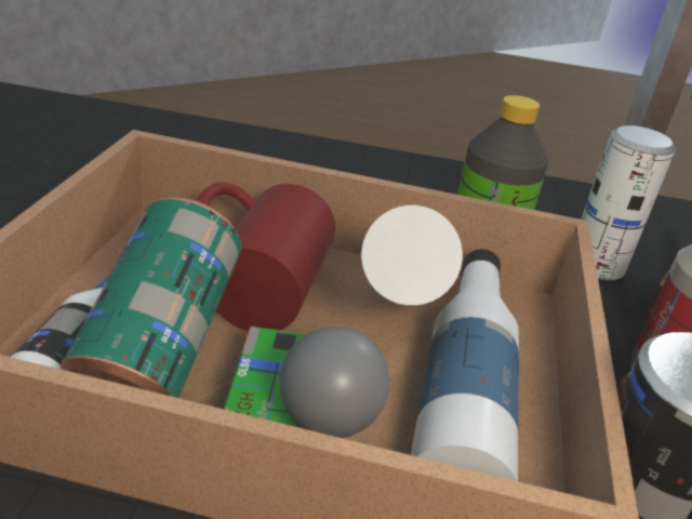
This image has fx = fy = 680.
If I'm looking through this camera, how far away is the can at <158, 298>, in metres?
It's roughly 0.381 m from the lens.

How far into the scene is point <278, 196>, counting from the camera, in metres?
Approximately 0.536 m.

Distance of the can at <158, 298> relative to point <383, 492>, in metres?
Estimated: 0.160 m.

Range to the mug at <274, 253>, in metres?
The mug at <274, 253> sits about 0.470 m away.

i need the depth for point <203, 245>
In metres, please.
Somewhere near 0.409 m.

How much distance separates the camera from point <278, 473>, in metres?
Depth: 0.344 m.

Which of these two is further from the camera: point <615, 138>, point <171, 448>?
I think point <615, 138>.

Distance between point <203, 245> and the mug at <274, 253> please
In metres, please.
It comes to 0.070 m.

